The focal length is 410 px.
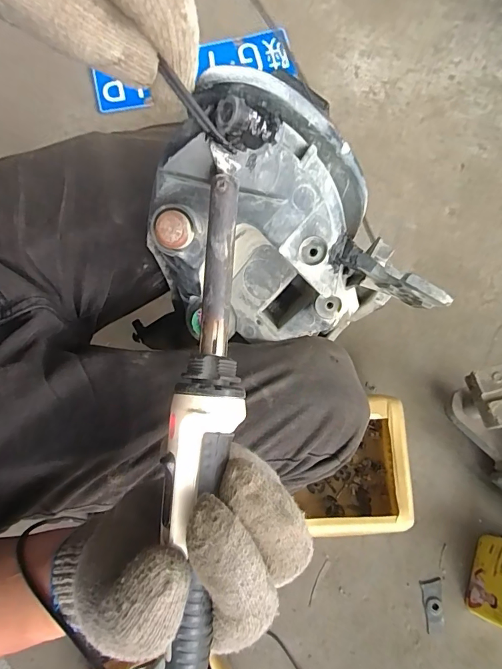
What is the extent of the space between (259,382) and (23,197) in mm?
241

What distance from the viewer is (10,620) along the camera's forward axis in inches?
8.06

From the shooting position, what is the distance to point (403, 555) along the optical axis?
24.97 inches

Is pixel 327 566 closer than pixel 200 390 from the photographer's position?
No

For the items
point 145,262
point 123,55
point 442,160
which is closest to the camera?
point 123,55

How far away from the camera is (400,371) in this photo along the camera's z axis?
0.745m

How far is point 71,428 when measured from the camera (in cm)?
28.3

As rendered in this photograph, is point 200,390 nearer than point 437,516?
Yes

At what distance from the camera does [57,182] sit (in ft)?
1.100

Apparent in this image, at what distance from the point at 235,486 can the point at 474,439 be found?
0.660 metres

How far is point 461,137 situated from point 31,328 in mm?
963

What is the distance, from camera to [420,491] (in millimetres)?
676

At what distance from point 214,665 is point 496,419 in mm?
506

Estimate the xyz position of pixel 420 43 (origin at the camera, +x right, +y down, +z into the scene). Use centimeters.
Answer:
(36.8, -62.3, 104.0)

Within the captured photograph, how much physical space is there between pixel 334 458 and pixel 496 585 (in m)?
0.466

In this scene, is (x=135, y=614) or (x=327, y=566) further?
(x=327, y=566)

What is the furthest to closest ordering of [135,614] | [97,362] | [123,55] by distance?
1. [97,362]
2. [123,55]
3. [135,614]

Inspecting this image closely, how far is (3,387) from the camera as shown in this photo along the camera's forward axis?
11.18 inches

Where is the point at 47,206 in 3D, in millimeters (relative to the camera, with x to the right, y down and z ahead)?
(-164, -97, 334)

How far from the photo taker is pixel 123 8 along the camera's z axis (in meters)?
0.155

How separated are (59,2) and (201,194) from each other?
0.281 feet

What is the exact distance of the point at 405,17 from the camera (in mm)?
1076

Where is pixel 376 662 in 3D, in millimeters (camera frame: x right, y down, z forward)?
(196, 519, 572)
